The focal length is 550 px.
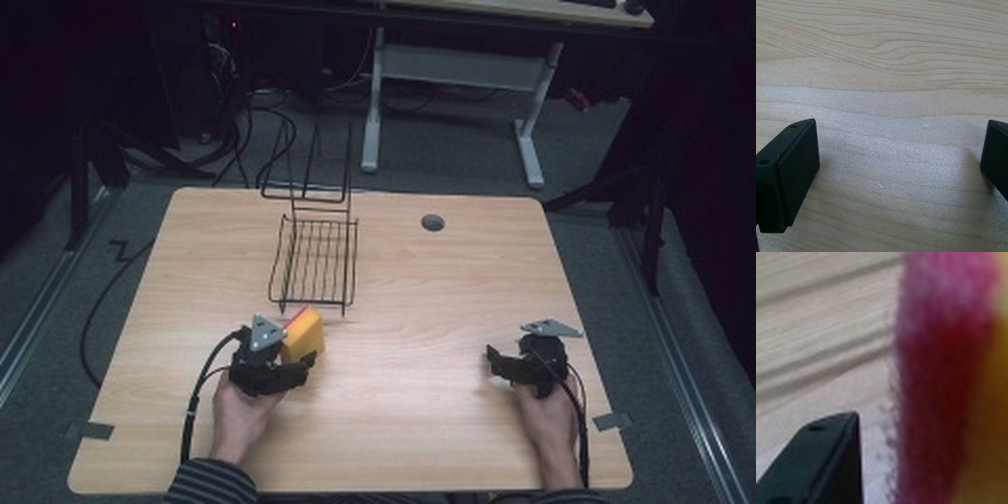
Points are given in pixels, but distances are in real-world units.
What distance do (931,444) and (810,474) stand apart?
0.04 metres

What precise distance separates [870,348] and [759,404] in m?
0.04

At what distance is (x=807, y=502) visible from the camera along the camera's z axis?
0.239ft

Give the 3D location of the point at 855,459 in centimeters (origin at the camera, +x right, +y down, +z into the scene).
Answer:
(-0.4, 1.4, 9.6)

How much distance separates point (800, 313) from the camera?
0.603 feet

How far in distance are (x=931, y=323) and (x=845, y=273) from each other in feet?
0.55

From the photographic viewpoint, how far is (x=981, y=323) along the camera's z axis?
3.1cm

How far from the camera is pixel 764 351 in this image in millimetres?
174

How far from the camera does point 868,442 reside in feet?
0.50

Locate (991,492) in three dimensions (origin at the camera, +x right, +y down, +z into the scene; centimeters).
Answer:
(0.9, 1.0, 4.5)

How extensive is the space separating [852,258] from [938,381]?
0.17 meters

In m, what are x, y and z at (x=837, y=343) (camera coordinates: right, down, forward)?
(-0.013, -0.010, 0.176)

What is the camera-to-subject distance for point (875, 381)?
16.6 cm

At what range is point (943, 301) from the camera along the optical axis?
32 mm

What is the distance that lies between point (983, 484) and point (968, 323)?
18 millimetres

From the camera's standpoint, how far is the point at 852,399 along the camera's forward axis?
162 mm

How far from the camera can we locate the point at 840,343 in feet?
0.58
